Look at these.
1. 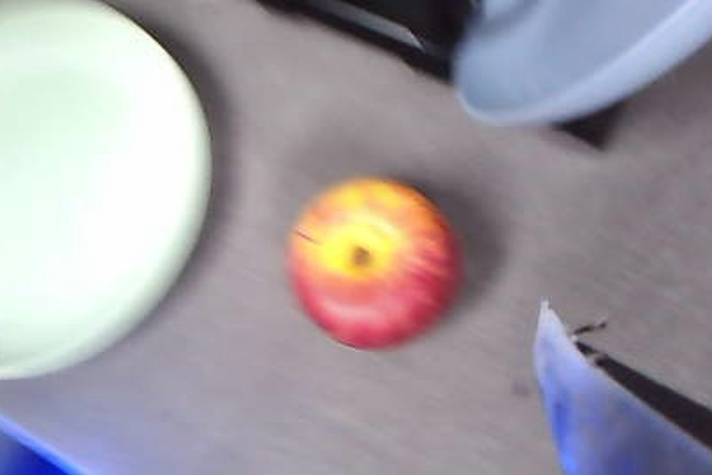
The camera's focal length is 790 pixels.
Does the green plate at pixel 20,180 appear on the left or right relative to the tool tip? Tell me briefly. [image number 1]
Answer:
That's left.
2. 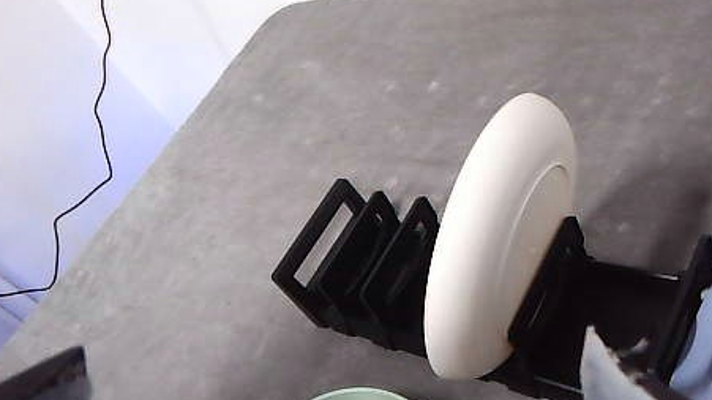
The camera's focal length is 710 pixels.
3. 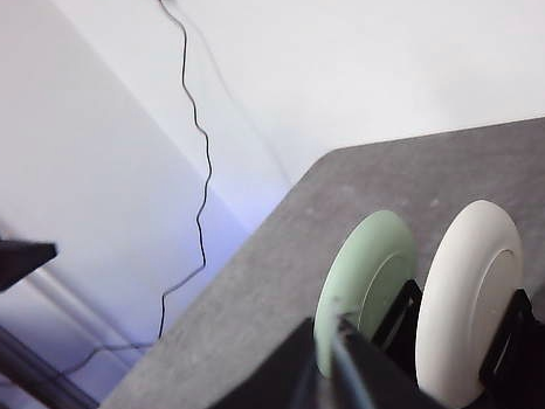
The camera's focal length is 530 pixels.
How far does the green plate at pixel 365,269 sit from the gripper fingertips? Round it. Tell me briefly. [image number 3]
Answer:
I'd put it at 13 inches.
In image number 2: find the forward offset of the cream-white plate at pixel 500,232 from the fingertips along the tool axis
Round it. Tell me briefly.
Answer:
10 inches along the approach axis.
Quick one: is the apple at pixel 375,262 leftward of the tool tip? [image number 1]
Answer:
Nope
